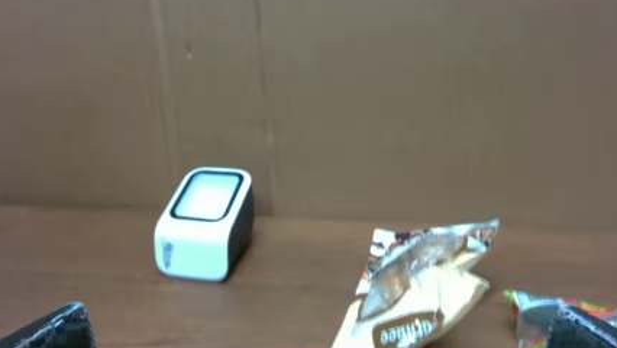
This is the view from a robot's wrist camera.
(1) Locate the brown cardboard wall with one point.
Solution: x=438, y=44
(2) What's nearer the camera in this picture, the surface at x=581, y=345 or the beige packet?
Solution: surface at x=581, y=345
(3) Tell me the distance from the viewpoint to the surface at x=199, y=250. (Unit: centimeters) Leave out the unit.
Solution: 52.8
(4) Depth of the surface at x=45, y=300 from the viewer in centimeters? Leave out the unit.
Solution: 51.6
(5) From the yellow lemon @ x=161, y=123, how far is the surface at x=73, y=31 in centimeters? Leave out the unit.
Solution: Not in frame.
